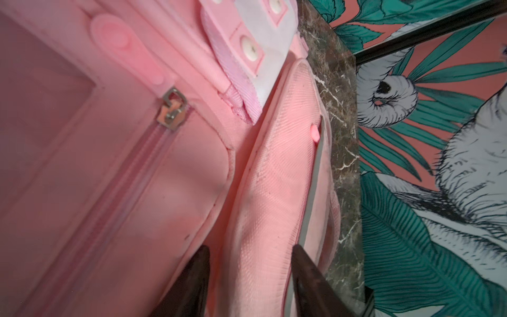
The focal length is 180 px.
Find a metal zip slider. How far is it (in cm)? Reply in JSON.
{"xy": [171, 117], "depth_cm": 7.8}
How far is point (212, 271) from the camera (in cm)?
9.0
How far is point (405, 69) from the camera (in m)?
0.541
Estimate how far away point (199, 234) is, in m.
0.080
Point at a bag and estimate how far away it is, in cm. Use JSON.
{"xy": [166, 134], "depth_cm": 7.6}
